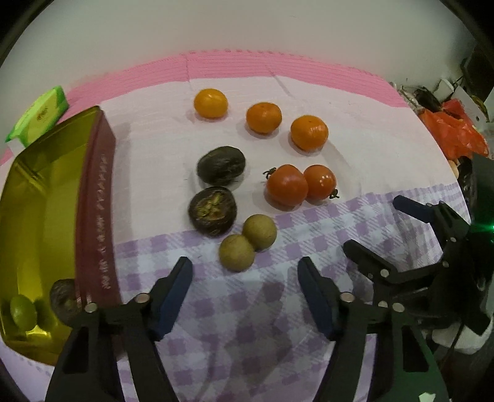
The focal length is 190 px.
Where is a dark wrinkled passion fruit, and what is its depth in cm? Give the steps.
Pixel: (213, 207)
Edges: (191, 221), (235, 202)
Apparent size = sqrt((235 - 191)^2 + (221 - 202)^2) = 48 px
Physical size: about 3.4 cm
Depth = focal length * physical size / apparent size = 190 * 3.4 / 48 = 13.5 cm
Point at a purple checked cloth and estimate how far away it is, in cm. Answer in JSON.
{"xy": [244, 338], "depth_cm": 11.2}
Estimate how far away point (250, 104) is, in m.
0.220
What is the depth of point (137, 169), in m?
0.160
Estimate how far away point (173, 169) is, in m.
0.164
